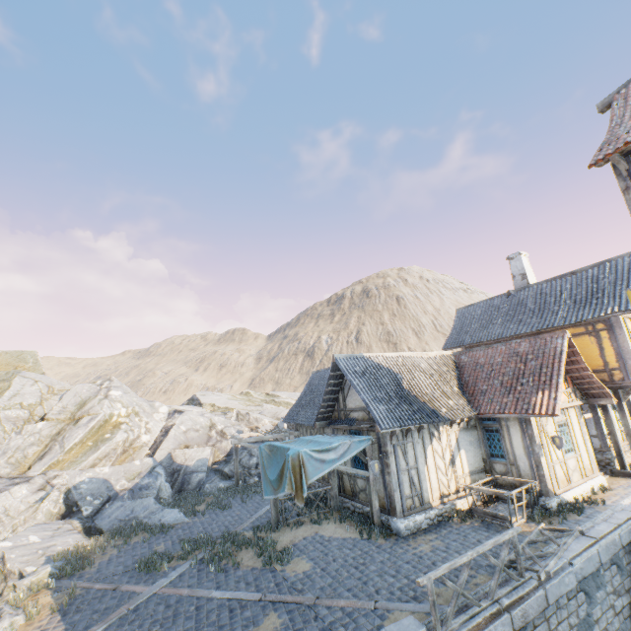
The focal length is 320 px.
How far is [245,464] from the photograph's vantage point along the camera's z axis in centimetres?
2058

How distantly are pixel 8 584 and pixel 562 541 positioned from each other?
1653 cm

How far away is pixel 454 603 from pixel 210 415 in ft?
71.6

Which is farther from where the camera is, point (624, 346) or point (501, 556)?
point (624, 346)

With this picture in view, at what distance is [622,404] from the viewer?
46.9 ft

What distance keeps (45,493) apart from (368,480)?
15.5m

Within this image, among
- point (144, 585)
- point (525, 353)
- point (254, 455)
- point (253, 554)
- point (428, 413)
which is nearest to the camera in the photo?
point (144, 585)

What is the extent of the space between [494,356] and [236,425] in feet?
64.6

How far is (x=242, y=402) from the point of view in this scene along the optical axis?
3447 cm

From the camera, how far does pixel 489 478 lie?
1234 centimetres

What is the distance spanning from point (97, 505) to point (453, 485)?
16.3m

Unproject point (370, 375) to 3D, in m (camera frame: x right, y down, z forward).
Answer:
(2.34, 2.55, 13.50)

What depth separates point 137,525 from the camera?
13180mm

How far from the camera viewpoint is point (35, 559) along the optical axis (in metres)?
10.6

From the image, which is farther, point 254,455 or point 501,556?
point 254,455

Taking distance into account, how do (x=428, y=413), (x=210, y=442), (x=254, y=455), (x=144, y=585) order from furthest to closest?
1. (x=210, y=442)
2. (x=254, y=455)
3. (x=428, y=413)
4. (x=144, y=585)

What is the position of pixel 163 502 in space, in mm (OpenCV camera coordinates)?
(-7487, 9184, 15508)

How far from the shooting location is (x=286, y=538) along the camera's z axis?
36.7 ft

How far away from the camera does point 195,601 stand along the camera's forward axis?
809 centimetres

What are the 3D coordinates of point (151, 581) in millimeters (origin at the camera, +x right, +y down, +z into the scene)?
(-4837, 7830, 9297)

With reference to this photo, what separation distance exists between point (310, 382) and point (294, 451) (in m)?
10.7

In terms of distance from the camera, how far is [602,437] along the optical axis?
582 inches

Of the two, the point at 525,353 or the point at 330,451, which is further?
the point at 525,353
